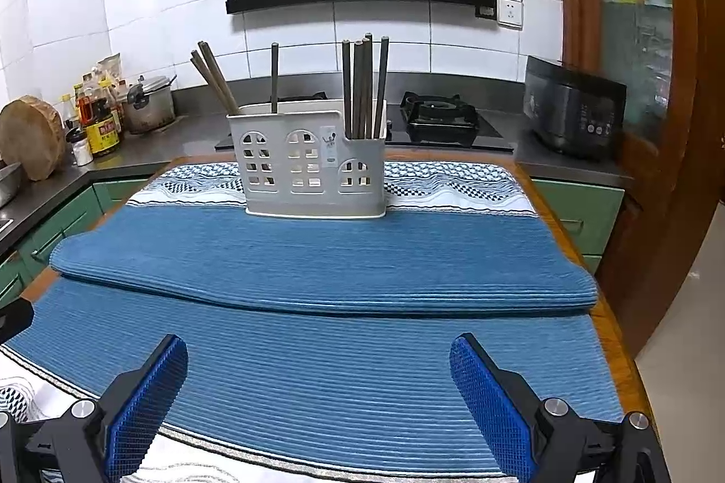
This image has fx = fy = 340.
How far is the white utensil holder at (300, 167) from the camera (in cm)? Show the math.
Real size ≈ 15.5 cm
Edges: (306, 101), (306, 217)
Size in pixels = 217 - 101 = 116 px
Distance = focal length × real size / size in pixels = 340 × 15.5 / 116 = 45.4 cm
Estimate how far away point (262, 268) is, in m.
0.372
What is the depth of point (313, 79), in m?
1.109
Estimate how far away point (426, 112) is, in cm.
86.2
